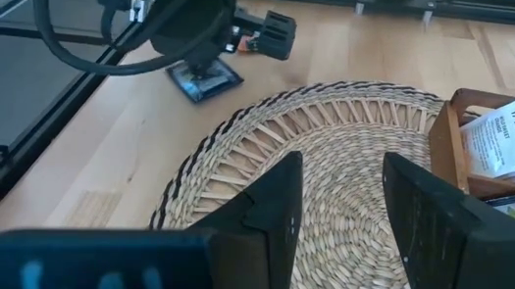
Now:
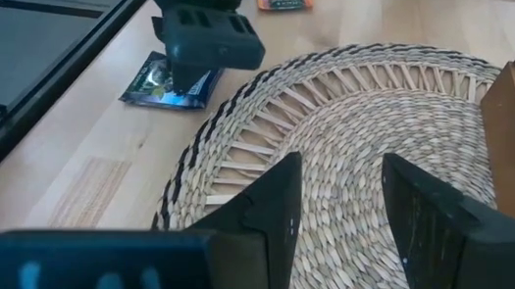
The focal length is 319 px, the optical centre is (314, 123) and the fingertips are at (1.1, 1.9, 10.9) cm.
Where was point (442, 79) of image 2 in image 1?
[397, 113]
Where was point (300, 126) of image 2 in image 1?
[270, 159]
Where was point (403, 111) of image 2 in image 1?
[361, 143]
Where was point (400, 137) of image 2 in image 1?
[357, 167]
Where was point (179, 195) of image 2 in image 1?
[163, 223]
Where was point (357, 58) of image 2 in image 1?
[323, 95]
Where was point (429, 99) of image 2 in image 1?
[384, 131]
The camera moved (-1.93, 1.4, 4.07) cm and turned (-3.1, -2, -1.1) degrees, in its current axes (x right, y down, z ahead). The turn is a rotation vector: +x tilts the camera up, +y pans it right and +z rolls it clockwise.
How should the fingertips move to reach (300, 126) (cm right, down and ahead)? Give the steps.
Same point in image 1: (270, 159)
Lens distortion: small
Corrected for the turn = (270, 159) rotated by (3.1, 2, 1.1) degrees = (281, 141)
Shift in x = 281 - 300 = -19 px
Pixels from centre = 281 - 314 = -33 px
Depth = (focal length * move right - pixels from centre * move ahead) / shift = (319 * (-1.93) - (-33) * 4.07) / (-19) = (-615.67 - (-134.31)) / (-19) = -481.36 / (-19) = 25.3 cm
Right of the camera = (x - centre x) * depth / focal length = (300 - 314) * 25.3 / 319 = -1.1 cm
Down from the camera = (y - centre y) * depth / focal length = (126 - 123) * 25.3 / 319 = 0.2 cm
From the fingertips = (right, down, depth) - fingertips = (-1.1, 0.2, 25.3) - (1.1, 1.9, 10.9) = (-2.2, -1.7, 14.4) cm
Would the fingertips close on that exact spot? no
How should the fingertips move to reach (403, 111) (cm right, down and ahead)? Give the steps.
Same point in image 1: (361, 143)
Lens distortion: small
Corrected for the turn = (361, 143) rotated by (3.1, 2, 1.1) degrees = (372, 127)
Shift in x = 372 - 403 = -31 px
Pixels from centre = 372 - 314 = 58 px
Depth = (focal length * move right - pixels from centre * move ahead) / shift = (319 * (-1.93) - 58 * 4.07) / (-31) = (-615.67 - 236.06) / (-31) = -851.73 / (-31) = 27.5 cm
Right of the camera = (x - centre x) * depth / focal length = (403 - 314) * 27.5 / 319 = 7.7 cm
Down from the camera = (y - centre y) * depth / focal length = (111 - 123) * 27.5 / 319 = -1.0 cm
From the fingertips = (right, down, depth) - fingertips = (7.7, -1.0, 27.5) - (1.1, 1.9, 10.9) = (6.6, -2.9, 16.6) cm
Would the fingertips close on that exact spot? no
